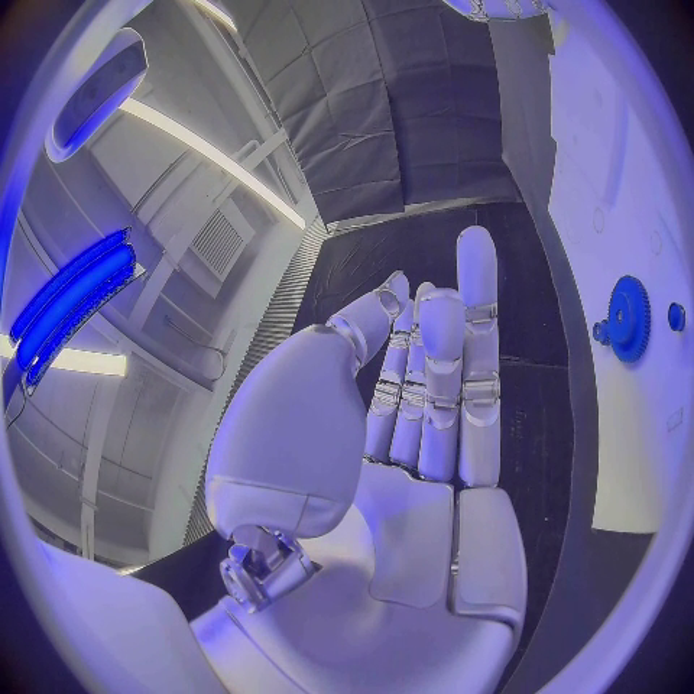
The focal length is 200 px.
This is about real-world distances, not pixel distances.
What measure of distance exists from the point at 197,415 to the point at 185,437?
18.6cm

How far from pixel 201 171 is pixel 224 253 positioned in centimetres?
68.5

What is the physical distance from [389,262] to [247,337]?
4.318ft

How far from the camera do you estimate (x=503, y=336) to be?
2.225 feet

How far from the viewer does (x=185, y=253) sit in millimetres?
1314

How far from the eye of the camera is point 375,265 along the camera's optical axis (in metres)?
1.126

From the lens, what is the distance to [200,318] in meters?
1.502

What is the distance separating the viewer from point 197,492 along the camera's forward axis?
105.7cm

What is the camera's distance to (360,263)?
3.895 feet

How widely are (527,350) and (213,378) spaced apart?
2.229 m

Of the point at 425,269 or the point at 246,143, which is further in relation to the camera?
the point at 246,143

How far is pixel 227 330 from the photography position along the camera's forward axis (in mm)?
1689

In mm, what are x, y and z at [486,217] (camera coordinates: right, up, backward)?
(805, 622, -909)

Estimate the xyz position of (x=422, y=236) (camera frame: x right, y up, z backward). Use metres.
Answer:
(0.429, 0.534, -1.057)

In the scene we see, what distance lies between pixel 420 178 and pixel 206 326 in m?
1.986

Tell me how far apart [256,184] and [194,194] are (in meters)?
0.584

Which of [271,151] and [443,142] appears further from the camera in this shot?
[271,151]

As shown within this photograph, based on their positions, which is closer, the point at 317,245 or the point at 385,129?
the point at 385,129

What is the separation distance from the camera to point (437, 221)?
1.059 m

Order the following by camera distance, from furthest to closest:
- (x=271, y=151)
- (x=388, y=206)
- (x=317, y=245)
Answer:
1. (x=271, y=151)
2. (x=317, y=245)
3. (x=388, y=206)

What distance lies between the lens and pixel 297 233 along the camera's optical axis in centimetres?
197.5

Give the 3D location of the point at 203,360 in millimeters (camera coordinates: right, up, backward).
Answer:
(-1371, -91, -1529)

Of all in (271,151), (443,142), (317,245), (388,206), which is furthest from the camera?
(271,151)
